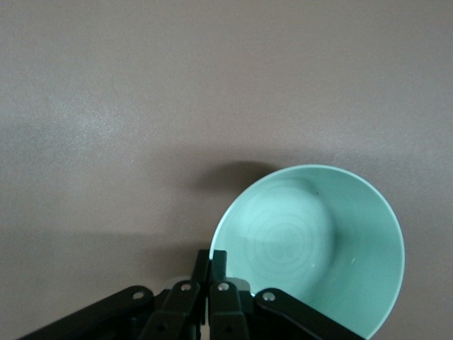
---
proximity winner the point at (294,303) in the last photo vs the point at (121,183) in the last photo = The point at (294,303) in the last photo
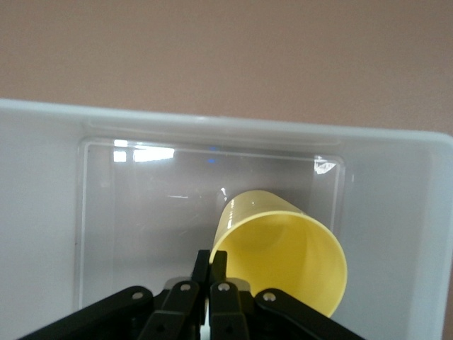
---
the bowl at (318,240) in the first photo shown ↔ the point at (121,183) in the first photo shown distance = 0.144 m
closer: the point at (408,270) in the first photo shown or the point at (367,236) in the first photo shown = The point at (367,236) in the first photo shown
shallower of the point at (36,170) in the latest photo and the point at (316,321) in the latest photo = The point at (316,321) in the latest photo
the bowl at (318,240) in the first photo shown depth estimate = 0.199 m
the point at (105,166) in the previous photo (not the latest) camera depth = 0.179 m
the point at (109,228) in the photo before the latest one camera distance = 0.183 m
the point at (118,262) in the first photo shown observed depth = 0.185 m
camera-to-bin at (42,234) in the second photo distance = 0.220 m
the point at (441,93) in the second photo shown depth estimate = 0.231 m
